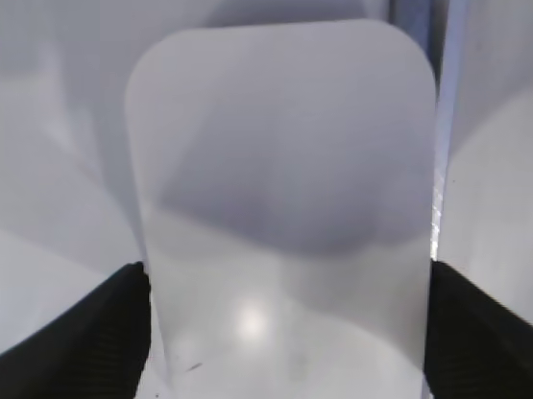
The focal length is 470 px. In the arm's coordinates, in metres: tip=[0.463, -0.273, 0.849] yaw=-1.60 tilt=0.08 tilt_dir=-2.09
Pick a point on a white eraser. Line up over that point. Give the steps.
White eraser: at (284, 221)
Where the gripper would land: (281, 291)
Gap right in the picture: about 0.000 m
Gap up in the picture: about 0.028 m
Picture right, in the arm's axes = (cos(yaw), sin(yaw)) = (cos(-1.60), sin(-1.60)) = (-0.029, -1.000)
Picture up, in the arm's axes = (-sin(yaw), cos(yaw)) = (1.000, -0.029)
Move = gap right * picture right + gap up * picture up = 0.000 * (-0.029, -1.000) + 0.028 * (1.000, -0.029) = (0.028, -0.001) m
Goal = tip + move = (0.463, -0.273) + (0.028, -0.001) = (0.491, -0.274) m
Length of the move = sqrt(0.028^2 + (-0.001)^2) = 0.028 m
Lined up to begin with (within 0.02 m)? 0.028 >= 0.02, so no
